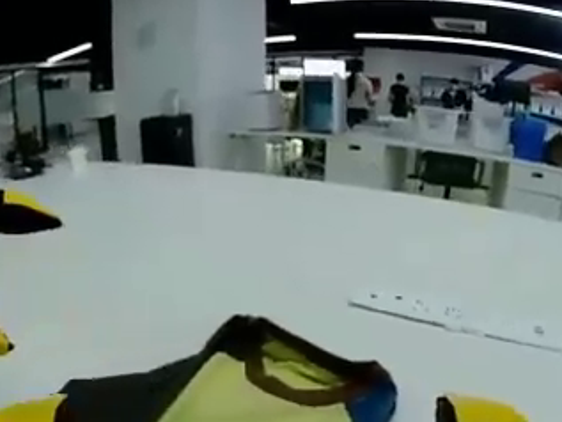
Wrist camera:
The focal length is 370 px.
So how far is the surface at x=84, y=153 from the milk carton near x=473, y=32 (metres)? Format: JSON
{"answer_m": null}

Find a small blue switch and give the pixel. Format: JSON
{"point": null}

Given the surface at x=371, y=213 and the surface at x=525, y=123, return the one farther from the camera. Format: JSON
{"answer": "surface at x=525, y=123"}

